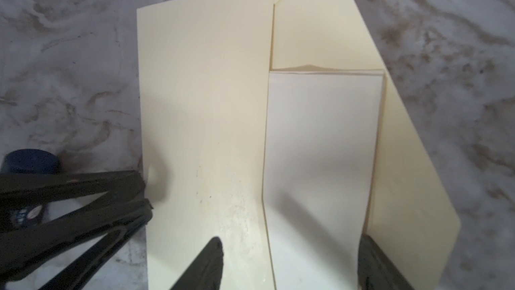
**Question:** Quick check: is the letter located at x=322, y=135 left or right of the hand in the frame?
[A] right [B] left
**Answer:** [A]

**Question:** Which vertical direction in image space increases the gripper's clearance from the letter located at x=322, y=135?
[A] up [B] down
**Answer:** [B]

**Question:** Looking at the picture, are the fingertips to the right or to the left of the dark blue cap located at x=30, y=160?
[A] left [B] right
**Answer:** [B]

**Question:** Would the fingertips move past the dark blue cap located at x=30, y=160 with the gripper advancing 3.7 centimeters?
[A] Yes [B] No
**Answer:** [B]

